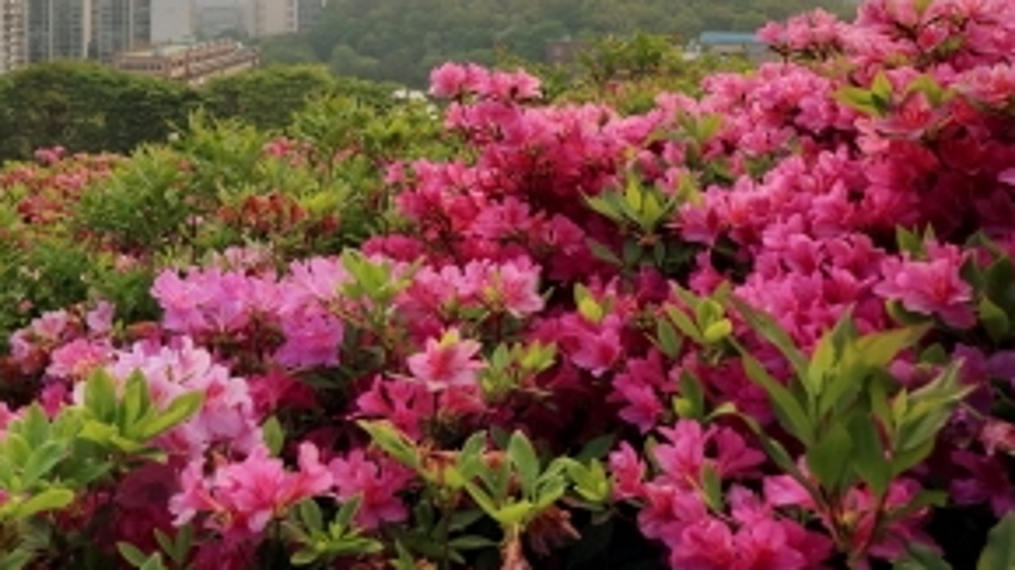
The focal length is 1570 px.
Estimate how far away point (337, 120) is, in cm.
95.2
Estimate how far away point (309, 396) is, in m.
0.851
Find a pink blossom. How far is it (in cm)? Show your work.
Position in the image: (929, 285)
Edges: (883, 267), (971, 302)
Span in the image = sqrt((971 - 883)^2 + (302 - 267)^2) = 95 px
Real span ≈ 5.0 cm
Distance from the camera = focal length * real span / span in the image = 1570 * 5.0 / 95 = 82.6 cm
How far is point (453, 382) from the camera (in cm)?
84.1
